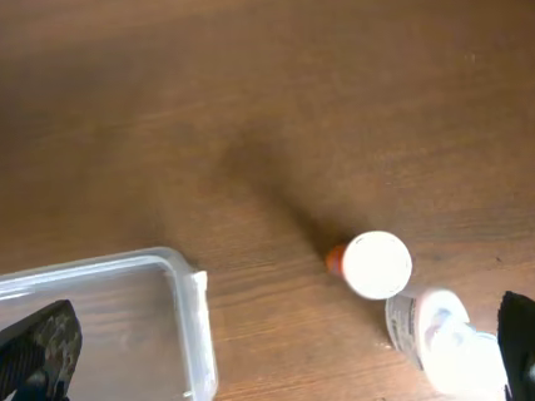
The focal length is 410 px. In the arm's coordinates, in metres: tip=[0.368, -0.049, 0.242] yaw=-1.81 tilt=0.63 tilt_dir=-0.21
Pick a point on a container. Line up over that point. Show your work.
Container: at (134, 292)
Spot straight below the gripper: (280, 274)
Error right in the picture ≈ -0.125 m
Error up in the picture ≈ -0.017 m
Picture right, in the arm's axes = (cos(yaw), sin(yaw)) = (cos(-1.81), sin(-1.81)) = (-0.237, -0.972)
Picture up, in the arm's axes = (-sin(yaw), cos(yaw)) = (0.972, -0.237)
Move = error right * picture right + error up * picture up = -0.125 * (-0.237, -0.972) + (-0.017) * (0.972, -0.237) = (0.013, 0.126) m
New position = tip + move = (0.368, -0.049) + (0.013, 0.126) = (0.381, 0.077) m
Distance to move = sqrt(0.013^2 + 0.126^2) = 0.127 m
Lined up to begin with (within 0.02 m)? 0.127 >= 0.02, so no
